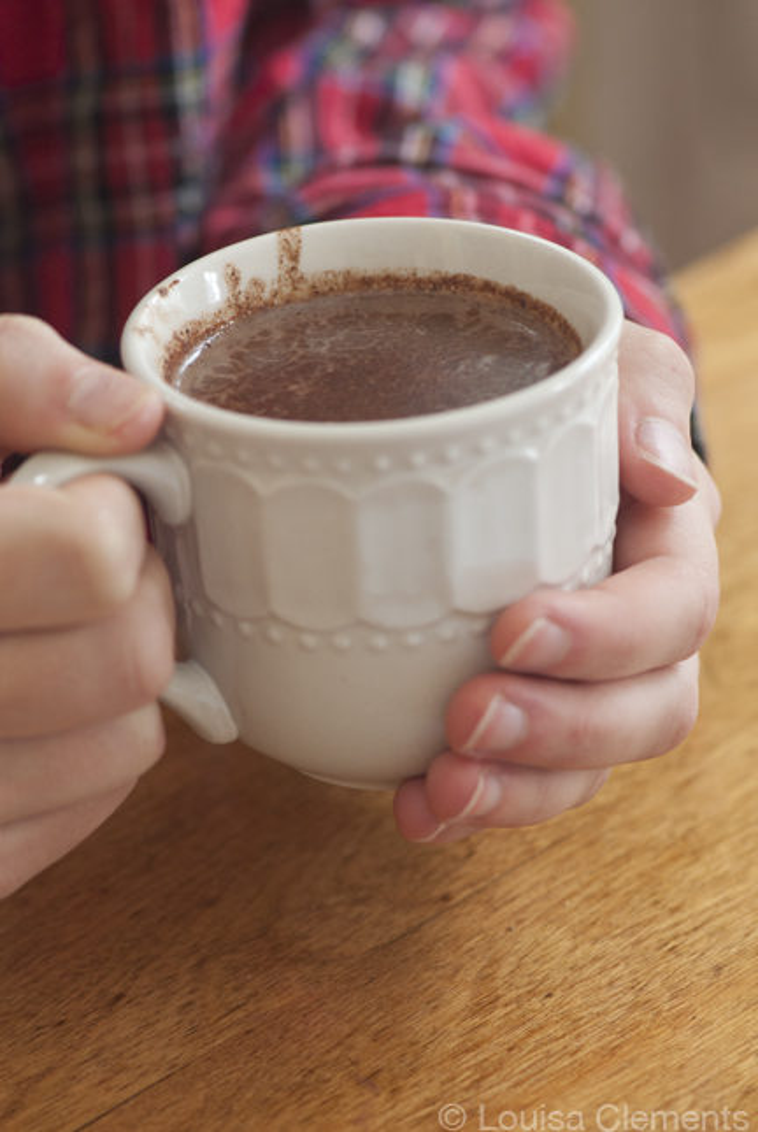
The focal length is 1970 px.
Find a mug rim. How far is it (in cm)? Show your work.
Location: (388, 423)
Edges: (125, 367), (620, 329)
Apparent span = √((620 − 125)² + (367 − 329)²) = 496 px
Actual span ≈ 9.2 cm
Depth = focal length × actual span / apparent span = 1970 × 9.2 / 496 = 36.5 cm
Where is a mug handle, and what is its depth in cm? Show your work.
Location: (174, 511)
Edges: (107, 458), (223, 739)
Apparent span = √((223 − 107)² + (739 − 458)²) = 304 px
Actual span ≈ 5.9 cm
Depth = focal length × actual span / apparent span = 1970 × 5.9 / 304 = 38.2 cm
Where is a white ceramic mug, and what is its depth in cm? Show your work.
Location: (365, 508)
Edges: (218, 739), (539, 239)
Apparent span = √((539 − 218)² + (739 − 239)²) = 594 px
Actual span ≈ 11.4 cm
Depth = focal length × actual span / apparent span = 1970 × 11.4 / 594 = 37.8 cm
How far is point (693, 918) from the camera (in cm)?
41.9
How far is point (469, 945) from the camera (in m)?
0.419
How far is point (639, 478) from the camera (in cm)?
42.4
